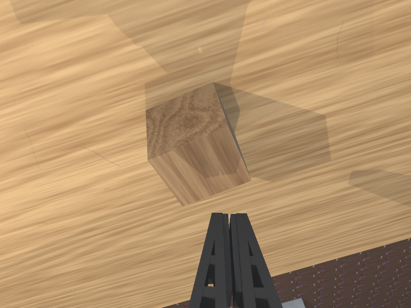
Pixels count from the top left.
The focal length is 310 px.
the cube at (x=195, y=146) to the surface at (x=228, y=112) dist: 4.3 cm.
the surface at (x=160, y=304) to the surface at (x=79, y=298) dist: 7.5 cm.
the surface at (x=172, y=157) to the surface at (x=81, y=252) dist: 14.1 cm.
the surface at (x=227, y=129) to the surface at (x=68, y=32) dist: 7.2 cm.
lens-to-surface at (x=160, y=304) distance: 30.5 cm.
